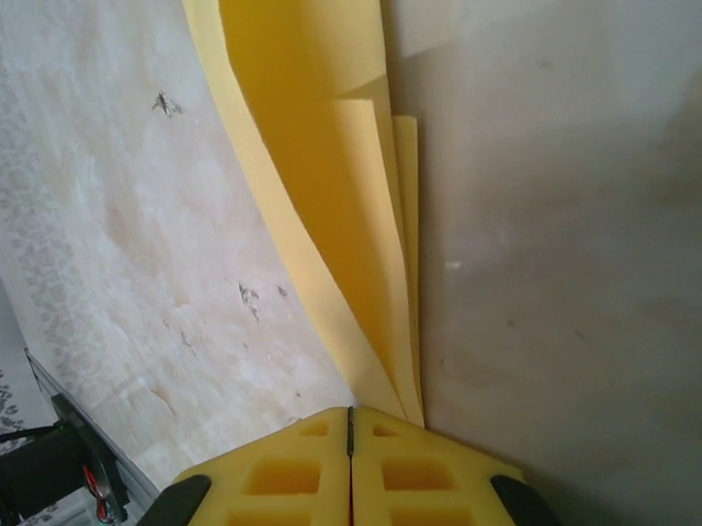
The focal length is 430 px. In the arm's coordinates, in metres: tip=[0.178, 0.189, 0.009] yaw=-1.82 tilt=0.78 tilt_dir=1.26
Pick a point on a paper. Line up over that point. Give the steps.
Paper: at (289, 66)
Spot straight below the gripper: (360, 425)
Offset right in the picture: about -0.005 m
Offset up in the picture: about 0.071 m
Picture right, in the arm's axes = (cos(yaw), sin(yaw)) = (cos(-1.82), sin(-1.82)) = (-0.247, -0.969)
Picture up, in the arm's axes = (-sin(yaw), cos(yaw)) = (0.969, -0.247)
Move = offset right * picture right + offset up * picture up = -0.005 * (-0.247, -0.969) + 0.071 * (0.969, -0.247) = (0.070, -0.013) m
New position = tip + move = (0.178, 0.189) + (0.070, -0.013) = (0.248, 0.176) m
Length of the move = sqrt(0.070^2 + (-0.013)^2) = 0.071 m
Lined up before the move (within 0.02 m)? 0.071 >= 0.02, so no
